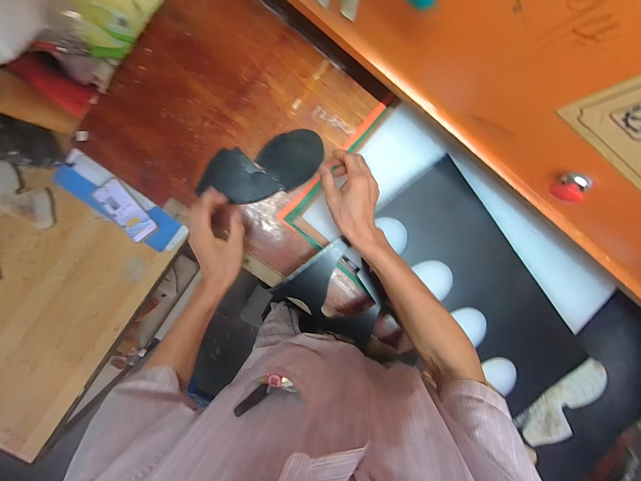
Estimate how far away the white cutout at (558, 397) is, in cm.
60.0
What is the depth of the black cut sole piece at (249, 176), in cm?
52.6
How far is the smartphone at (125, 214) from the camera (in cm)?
70.2
